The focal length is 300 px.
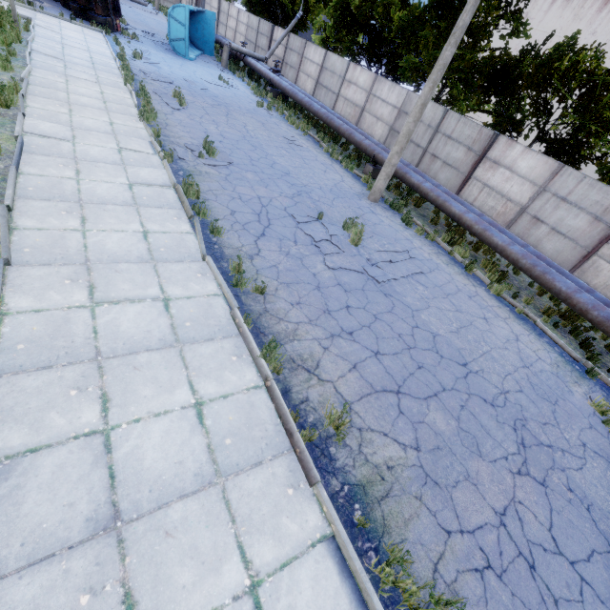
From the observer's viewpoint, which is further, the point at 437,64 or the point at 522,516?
the point at 437,64

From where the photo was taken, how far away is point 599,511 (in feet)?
16.4

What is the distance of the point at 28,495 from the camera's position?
2834mm

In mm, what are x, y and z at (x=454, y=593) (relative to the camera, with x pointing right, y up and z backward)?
(1690, -3266, -3455)

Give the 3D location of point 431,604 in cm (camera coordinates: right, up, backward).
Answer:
(137, -325, -330)

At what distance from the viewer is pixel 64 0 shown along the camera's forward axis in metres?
19.6

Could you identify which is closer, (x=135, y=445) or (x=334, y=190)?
(x=135, y=445)

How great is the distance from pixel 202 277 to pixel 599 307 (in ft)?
35.3

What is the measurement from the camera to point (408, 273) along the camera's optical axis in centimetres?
886

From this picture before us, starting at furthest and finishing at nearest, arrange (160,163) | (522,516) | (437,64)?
(437,64)
(160,163)
(522,516)

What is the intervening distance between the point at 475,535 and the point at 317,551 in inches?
89.3

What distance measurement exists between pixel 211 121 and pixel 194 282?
10639 mm

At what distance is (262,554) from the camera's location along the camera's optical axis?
3127 millimetres

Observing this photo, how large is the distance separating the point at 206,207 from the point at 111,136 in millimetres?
4015

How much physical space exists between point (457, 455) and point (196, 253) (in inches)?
235

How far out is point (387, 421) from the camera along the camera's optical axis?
485 cm

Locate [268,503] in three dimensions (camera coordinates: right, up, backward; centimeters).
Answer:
(-42, -226, -347)

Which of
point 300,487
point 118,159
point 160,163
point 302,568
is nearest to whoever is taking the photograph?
point 302,568

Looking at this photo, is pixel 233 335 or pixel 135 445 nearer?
pixel 135 445

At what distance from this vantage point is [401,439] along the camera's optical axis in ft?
15.4

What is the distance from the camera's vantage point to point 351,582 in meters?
3.16

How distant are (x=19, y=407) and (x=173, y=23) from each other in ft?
87.1

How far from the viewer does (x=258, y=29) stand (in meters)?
27.5
